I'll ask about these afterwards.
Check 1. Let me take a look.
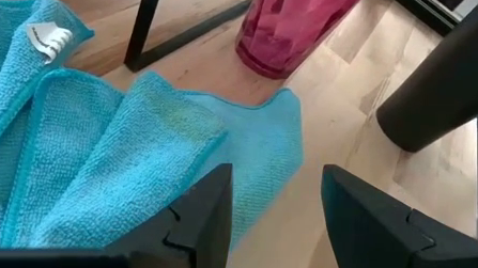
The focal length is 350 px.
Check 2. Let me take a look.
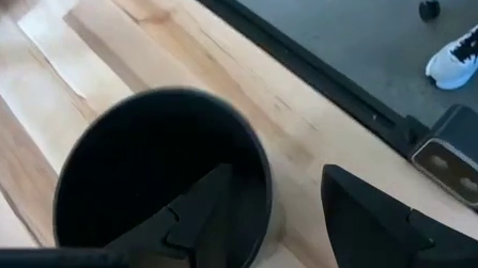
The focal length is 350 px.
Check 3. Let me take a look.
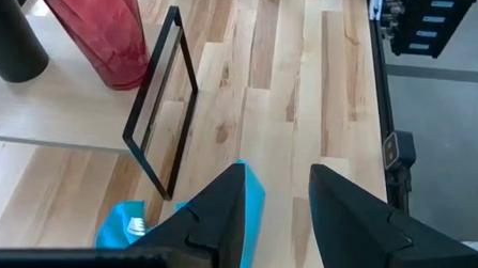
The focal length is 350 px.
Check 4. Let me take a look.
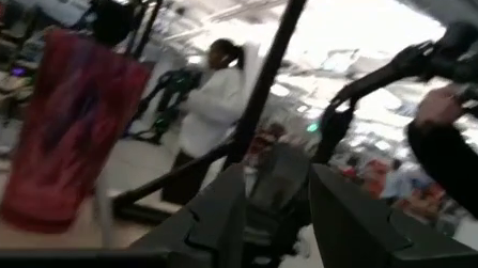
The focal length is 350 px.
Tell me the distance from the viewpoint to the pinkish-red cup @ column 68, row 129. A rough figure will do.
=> I'd say 28 centimeters.
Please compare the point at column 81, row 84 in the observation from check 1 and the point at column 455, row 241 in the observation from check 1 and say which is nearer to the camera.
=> It looks like the point at column 455, row 241 in the observation from check 1 is nearer.
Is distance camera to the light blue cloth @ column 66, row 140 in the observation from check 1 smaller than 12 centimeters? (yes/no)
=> No.
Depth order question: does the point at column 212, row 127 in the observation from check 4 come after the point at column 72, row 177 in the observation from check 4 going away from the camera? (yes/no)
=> Yes.
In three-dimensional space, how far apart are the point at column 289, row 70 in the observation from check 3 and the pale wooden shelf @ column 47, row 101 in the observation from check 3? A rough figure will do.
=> Around 39 centimeters.
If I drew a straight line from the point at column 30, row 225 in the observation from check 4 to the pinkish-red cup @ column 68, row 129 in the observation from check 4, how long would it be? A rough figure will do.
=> My estimate is 8 centimeters.
